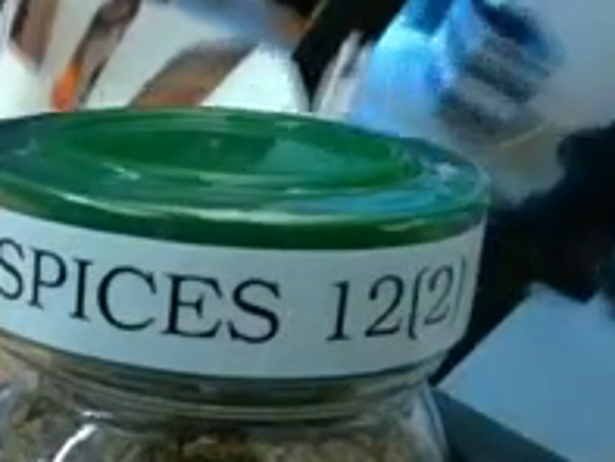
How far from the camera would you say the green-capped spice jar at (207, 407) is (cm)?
7.6 centimetres
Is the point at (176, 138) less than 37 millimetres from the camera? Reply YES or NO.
NO
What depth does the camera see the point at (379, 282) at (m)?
0.076 metres
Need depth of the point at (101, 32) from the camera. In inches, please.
21.3 inches
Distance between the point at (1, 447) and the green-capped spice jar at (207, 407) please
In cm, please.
1.8 centimetres
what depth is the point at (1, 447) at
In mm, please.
79 millimetres
